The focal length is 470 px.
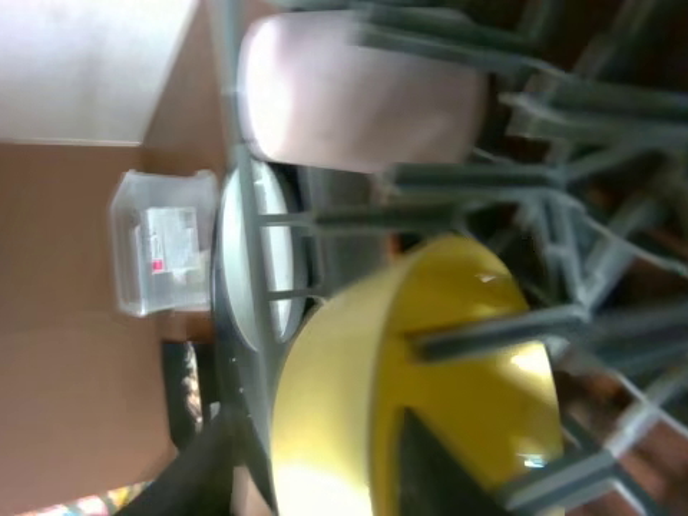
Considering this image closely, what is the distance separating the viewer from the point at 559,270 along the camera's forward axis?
0.18 metres

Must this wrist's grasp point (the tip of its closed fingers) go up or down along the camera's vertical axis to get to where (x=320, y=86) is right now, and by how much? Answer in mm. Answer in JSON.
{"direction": "up", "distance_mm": 98}

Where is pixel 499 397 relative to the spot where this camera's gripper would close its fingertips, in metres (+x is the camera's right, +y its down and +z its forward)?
(0.059, 0.012, 0.065)

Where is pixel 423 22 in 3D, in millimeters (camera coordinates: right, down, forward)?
(27, -81, 160)

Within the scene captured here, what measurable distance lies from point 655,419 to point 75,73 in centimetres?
89.8

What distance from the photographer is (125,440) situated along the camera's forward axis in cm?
103.0

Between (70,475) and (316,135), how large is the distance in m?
1.10

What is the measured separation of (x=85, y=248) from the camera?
3.307ft

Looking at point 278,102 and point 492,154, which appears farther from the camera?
point 492,154

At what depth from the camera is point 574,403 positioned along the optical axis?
0.643 feet

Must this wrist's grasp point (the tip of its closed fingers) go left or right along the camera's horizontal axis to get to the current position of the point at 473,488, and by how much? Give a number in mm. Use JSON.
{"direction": "right", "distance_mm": 25}

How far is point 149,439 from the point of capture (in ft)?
3.48

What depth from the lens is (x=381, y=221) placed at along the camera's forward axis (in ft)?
0.66

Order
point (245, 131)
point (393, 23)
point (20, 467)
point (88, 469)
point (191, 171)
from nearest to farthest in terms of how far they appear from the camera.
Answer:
point (393, 23) < point (245, 131) < point (191, 171) < point (20, 467) < point (88, 469)

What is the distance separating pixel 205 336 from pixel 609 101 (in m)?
0.66

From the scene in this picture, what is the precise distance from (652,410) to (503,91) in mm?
129

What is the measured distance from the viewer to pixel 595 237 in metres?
0.17

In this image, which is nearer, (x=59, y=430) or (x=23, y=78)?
(x=23, y=78)

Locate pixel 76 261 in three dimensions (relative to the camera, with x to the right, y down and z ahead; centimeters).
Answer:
(-60.0, 0.8, 99.7)

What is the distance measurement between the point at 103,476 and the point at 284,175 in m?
0.96

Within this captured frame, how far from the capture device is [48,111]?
2.792 feet

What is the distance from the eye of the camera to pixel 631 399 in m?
0.18

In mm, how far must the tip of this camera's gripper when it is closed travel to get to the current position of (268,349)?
133

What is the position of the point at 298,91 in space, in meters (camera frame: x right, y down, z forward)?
(-0.017, -0.061, 0.170)

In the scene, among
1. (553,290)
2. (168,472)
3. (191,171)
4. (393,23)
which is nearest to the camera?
(168,472)

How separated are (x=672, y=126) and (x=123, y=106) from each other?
963mm

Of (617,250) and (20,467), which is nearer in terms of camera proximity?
(617,250)
